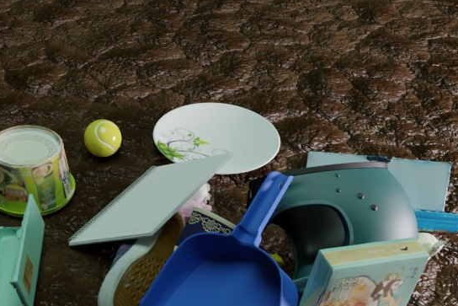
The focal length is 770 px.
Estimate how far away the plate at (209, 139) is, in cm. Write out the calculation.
Edges: (158, 121), (277, 154)
Actual size ≈ 22.4 cm
Size in the image = sqrt((277 - 158)^2 + (154 - 121)^2) = 123 px
Distance = focal length * actual size / size in the image = 770 * 22.4 / 123 = 140.2 cm
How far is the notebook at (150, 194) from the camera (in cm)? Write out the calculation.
Edges: (69, 244), (231, 155)
Actual size ≈ 29.0 cm
Size in the image = sqrt((231 - 69)^2 + (244 - 155)^2) = 185 px
Distance = focal length * actual size / size in the image = 770 * 29.0 / 185 = 120.7 cm
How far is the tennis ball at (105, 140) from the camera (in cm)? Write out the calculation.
Edges: (102, 119), (102, 157)
Actual size ≈ 6.8 cm
Size in the image = 157 - 119 = 38 px
Distance = focal length * actual size / size in the image = 770 * 6.8 / 38 = 137.8 cm
